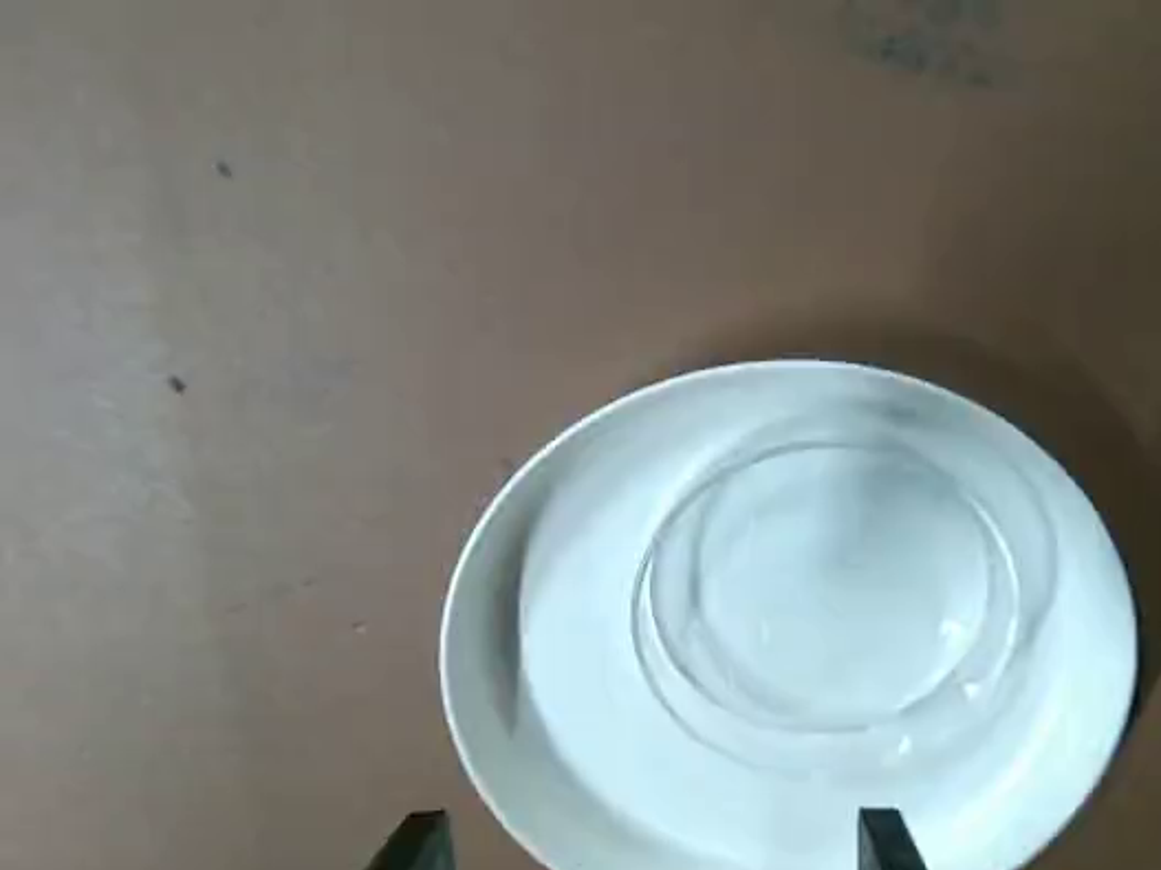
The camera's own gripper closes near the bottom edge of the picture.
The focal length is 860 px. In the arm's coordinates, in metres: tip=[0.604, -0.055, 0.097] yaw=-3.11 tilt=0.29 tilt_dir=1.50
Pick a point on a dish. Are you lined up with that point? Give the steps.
Dish: at (796, 639)
Where the gripper would land: (686, 603)
Gap right in the image ≈ 0.031 m
Gap up in the image ≈ -0.011 m
Image right, in the arm's axes = (cos(yaw), sin(yaw)) = (cos(-3.11), sin(-3.11)) = (-1.000, -0.032)
Image up, in the arm's axes = (-sin(yaw), cos(yaw)) = (0.032, -1.000)
Move = gap right × image right + gap up × image up = 0.031 × (-1.000, -0.032) + (-0.011) × (0.032, -1.000) = (-0.031, 0.010) m
Target = tip + move = (0.604, -0.055) + (-0.031, 0.010) = (0.573, -0.045) m
Distance to move = √((-0.031)² + 0.010²) = 0.033 m
Lined up (within 0.02 m)? 0.033 ≥ 0.02, so no
